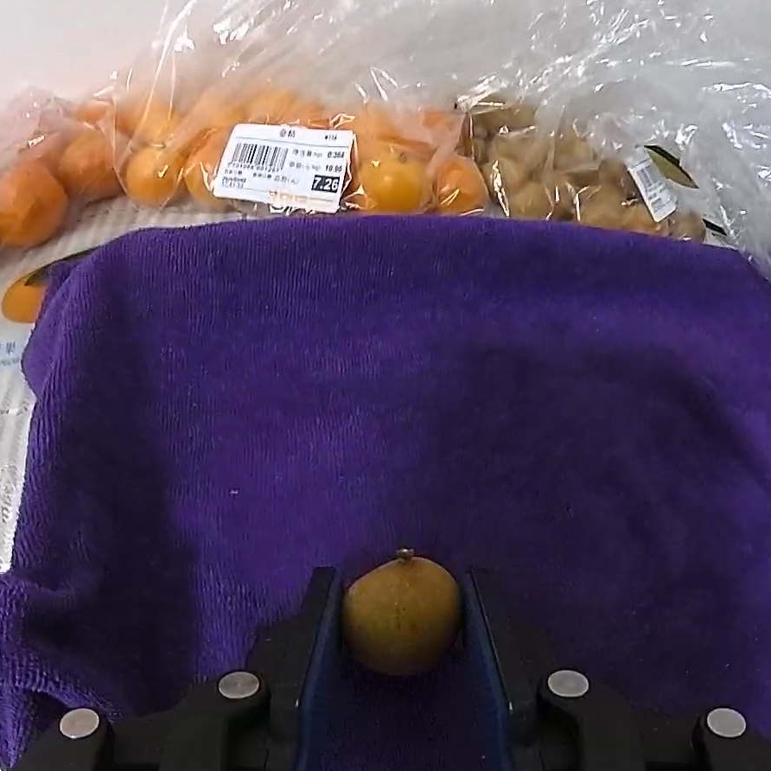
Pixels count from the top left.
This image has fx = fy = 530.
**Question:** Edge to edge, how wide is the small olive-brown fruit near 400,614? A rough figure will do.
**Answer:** 28 millimetres.

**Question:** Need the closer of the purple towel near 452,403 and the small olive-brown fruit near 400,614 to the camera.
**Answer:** The small olive-brown fruit.

